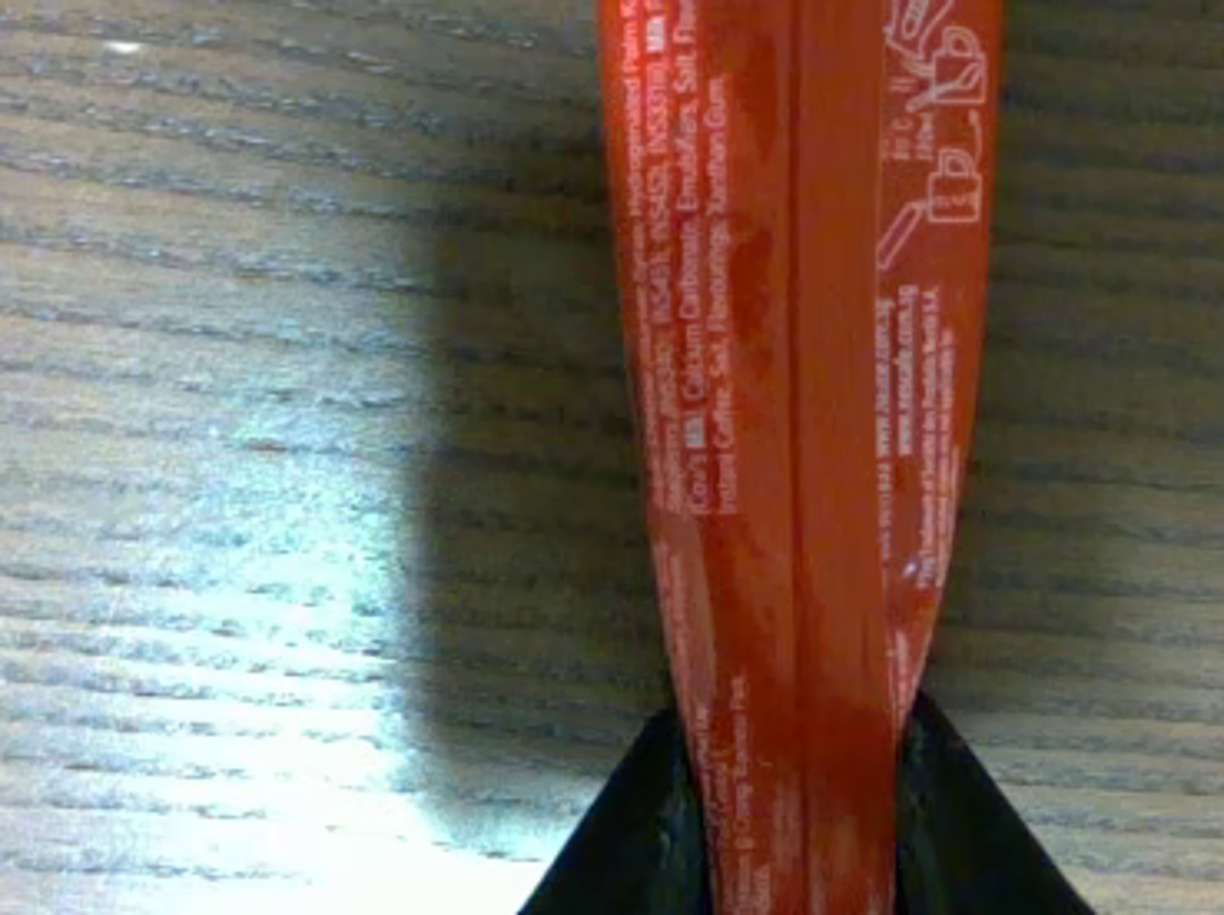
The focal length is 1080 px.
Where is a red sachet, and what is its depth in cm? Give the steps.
Location: (794, 306)
Edges: (638, 404), (970, 404)
Apparent span = 970 - 638 = 332 px
True span ≈ 2.5 cm
Distance = focal length * true span / apparent span = 1080 * 2.5 / 332 = 8.1 cm
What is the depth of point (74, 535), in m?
0.09
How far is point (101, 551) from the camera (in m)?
0.09
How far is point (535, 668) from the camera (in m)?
0.09
